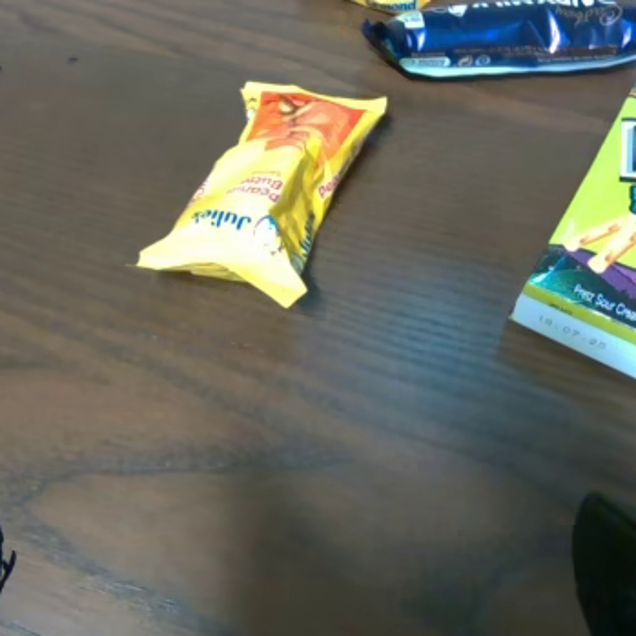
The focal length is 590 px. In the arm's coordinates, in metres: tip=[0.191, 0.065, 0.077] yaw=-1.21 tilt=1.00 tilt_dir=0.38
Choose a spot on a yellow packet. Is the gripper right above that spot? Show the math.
Yellow packet: pixel (239, 237)
Spot straight below the gripper: (285, 613)
Offset right in the image ≈ -0.015 m
Offset up in the image ≈ 0.115 m
Image right, in the arm's axes = (cos(yaw), sin(yaw)) = (cos(-1.21), sin(-1.21)) = (0.353, -0.936)
Image up, in the arm's axes = (-sin(yaw), cos(yaw)) = (0.936, 0.353)
Move = offset right × image right + offset up × image up = -0.015 × (0.353, -0.936) + 0.115 × (0.936, 0.353) = (0.102, 0.055) m
New position = tip + move = (0.191, 0.065) + (0.102, 0.055) = (0.293, 0.120) m
Distance to move = √(0.102² + 0.055²) = 0.116 m
Lined up (within 0.02 m)? 0.116 ≥ 0.02, so no
